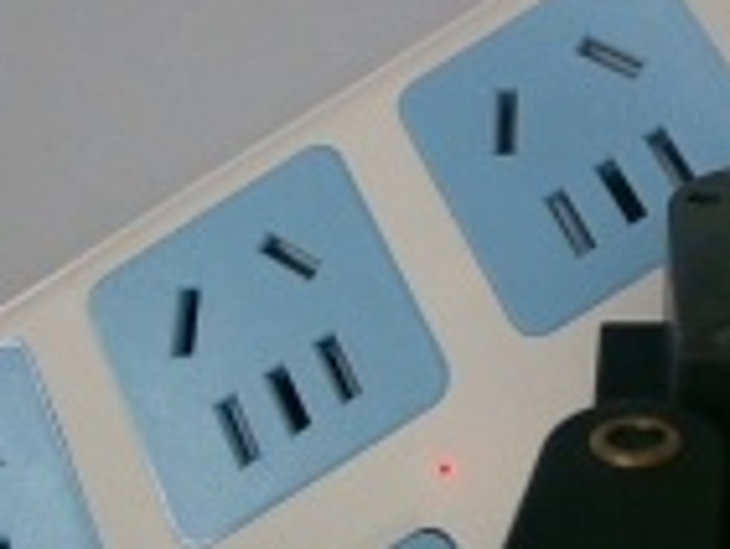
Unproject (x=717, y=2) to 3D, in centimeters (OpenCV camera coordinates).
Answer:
(3.8, -3.0, 11.7)

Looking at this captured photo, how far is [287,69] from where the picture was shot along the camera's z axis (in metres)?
0.17

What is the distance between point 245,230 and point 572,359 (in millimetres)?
41

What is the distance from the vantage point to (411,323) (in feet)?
0.40

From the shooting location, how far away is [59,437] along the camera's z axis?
0.14m

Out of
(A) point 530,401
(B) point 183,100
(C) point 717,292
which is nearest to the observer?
(C) point 717,292

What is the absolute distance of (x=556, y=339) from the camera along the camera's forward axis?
116mm

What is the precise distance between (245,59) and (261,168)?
0.04 meters

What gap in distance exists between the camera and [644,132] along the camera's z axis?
11.7 centimetres

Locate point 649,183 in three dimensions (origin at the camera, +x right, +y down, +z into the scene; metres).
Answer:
(0.030, -0.009, 0.116)

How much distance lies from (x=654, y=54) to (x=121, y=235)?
0.214 ft

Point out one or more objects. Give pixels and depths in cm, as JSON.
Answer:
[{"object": "strip", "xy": [297, 354], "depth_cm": 12.8}]

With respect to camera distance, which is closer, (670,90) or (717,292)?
(717,292)

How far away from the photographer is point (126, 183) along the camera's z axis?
178 millimetres

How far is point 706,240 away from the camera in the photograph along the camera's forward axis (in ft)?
0.26

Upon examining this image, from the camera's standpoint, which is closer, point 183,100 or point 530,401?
point 530,401

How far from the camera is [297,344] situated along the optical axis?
128 mm
